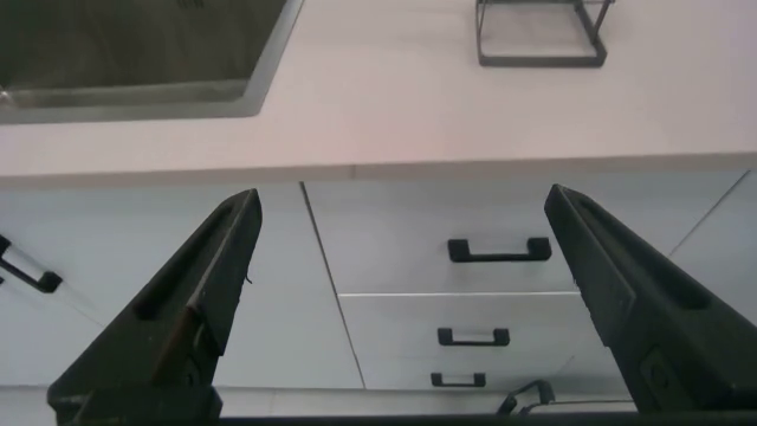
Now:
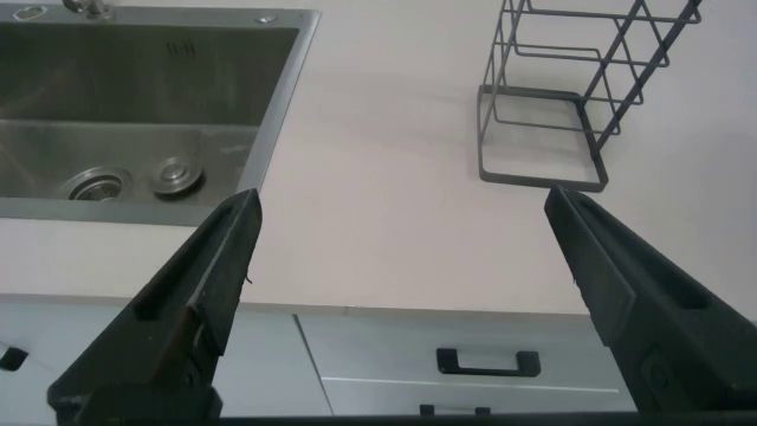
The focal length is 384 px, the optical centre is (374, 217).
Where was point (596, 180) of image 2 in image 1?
[594, 55]
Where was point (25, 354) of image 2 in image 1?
[60, 279]
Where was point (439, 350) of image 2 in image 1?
[450, 242]
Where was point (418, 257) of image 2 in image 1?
[421, 125]
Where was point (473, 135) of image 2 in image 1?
[472, 34]
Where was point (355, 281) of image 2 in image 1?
[361, 146]
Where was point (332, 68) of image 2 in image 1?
out of view
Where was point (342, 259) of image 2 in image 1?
[348, 131]
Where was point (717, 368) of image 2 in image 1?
on the gripper
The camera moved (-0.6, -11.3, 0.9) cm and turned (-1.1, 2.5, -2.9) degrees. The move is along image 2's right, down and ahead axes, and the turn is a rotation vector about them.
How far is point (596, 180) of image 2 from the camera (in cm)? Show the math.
Match in image 1: (594, 55)
Lens distortion: small
With the camera's turn undone = (594, 55) rotated by (1.1, -2.5, 2.9) degrees = (582, 61)
Shift in y = 61 - 180 = -119 px
Pixels from centre = 61 - 217 = -156 px
Depth = (focal length × move down - pixels from centre × move ahead) / shift = (384 × (-11.3) - (-156) × 0.9) / (-119) = (-4339.2 - (-140.4)) / (-119) = -4198.8 / (-119) = 35.3 cm
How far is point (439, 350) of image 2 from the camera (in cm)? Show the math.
Match in image 1: (450, 242)
Lens distortion: small
With the camera's turn undone = (450, 242) rotated by (1.1, -2.5, 2.9) degrees = (431, 238)
Shift in y = 238 - 350 = -112 px
Pixels from centre = 238 - 217 = 21 px
Depth = (focal length × move down - pixels from centre × move ahead) / shift = (384 × (-11.3) - 21 × 0.9) / (-112) = (-4339.2 - 18.9) / (-112) = -4358.1 / (-112) = 38.9 cm
